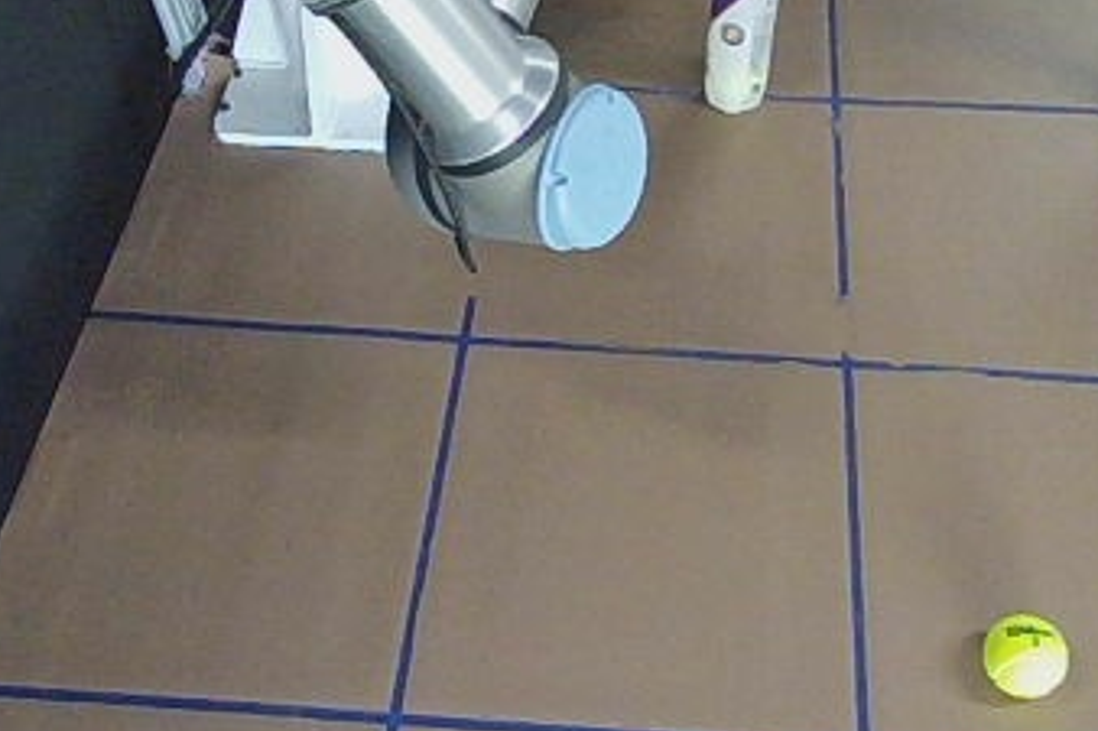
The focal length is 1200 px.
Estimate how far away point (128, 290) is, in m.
1.286
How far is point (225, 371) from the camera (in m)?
1.229
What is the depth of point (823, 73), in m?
1.497
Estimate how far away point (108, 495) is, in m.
1.146
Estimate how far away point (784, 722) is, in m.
1.020
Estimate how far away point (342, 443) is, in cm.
117.9
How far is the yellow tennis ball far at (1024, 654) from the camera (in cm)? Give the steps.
Actual size ≈ 6.9 cm
Edges: (982, 654), (1067, 654)
Apparent size = 1067 − 982 = 85 px
Distance = focal length × actual size / apparent size = 1200 × 6.9 / 85 = 97.4 cm
